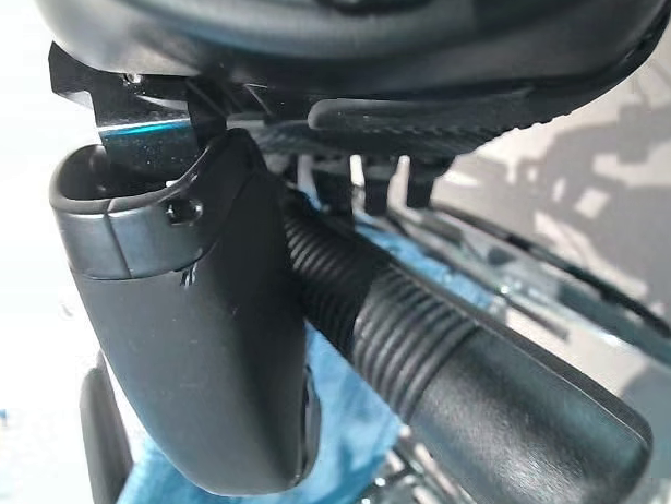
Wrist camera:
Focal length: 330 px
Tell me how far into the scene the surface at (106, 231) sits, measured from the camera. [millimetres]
roughly 51 mm
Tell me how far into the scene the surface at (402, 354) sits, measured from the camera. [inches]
roughly 3 in
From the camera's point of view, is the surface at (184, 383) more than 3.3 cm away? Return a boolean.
true
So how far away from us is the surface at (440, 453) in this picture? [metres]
roughly 0.07 m
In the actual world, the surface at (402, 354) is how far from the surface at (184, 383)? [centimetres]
roughly 4 cm
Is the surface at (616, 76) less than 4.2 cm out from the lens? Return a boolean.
false
